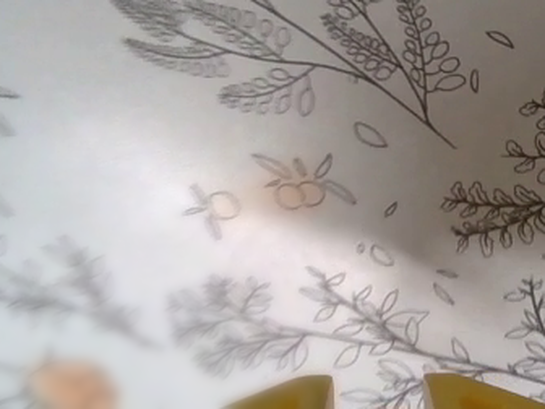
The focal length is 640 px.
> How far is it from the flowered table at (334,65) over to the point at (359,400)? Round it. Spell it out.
three inches
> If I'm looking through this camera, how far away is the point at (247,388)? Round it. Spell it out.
five inches
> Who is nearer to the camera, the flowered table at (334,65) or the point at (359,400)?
the flowered table at (334,65)
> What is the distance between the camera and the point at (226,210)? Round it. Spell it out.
five inches
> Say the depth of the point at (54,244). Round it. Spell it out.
five inches
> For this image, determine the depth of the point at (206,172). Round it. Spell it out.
five inches
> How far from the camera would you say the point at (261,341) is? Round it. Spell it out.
five inches
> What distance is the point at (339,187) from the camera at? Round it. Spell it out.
five inches
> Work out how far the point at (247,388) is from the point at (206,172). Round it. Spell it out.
two inches
